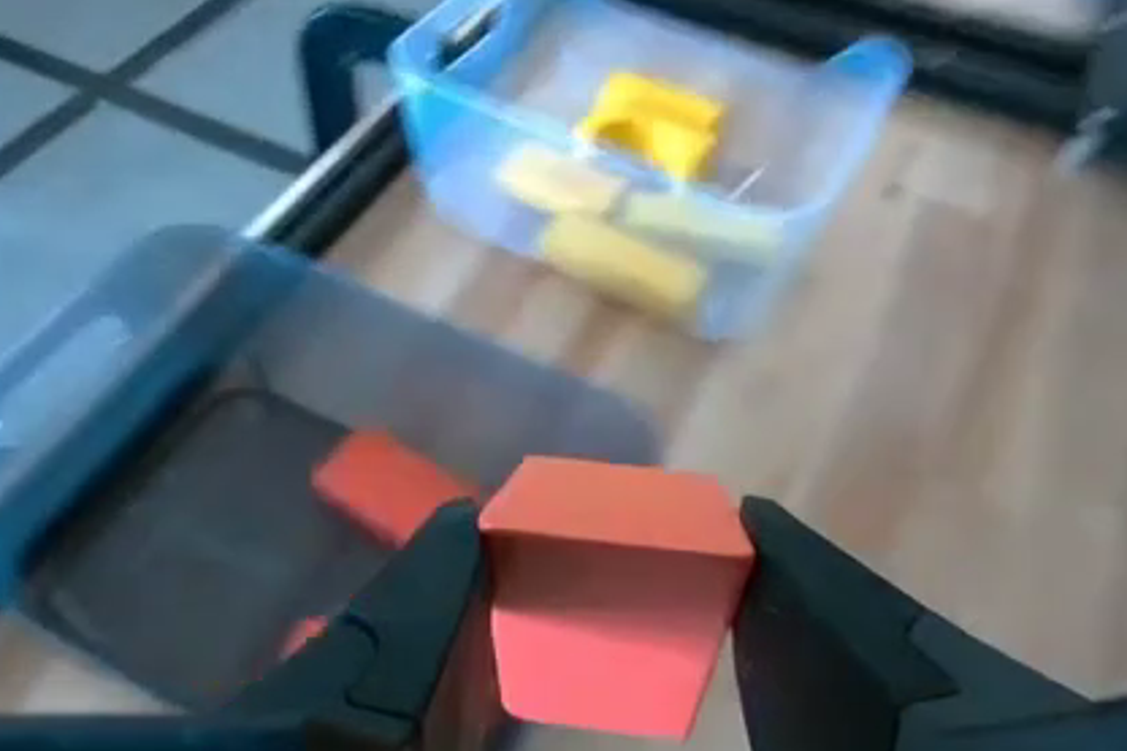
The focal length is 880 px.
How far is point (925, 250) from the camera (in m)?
0.420
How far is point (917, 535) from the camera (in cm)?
32.9
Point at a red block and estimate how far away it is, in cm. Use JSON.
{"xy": [380, 481], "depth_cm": 31.9}
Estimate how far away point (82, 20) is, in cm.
209.6
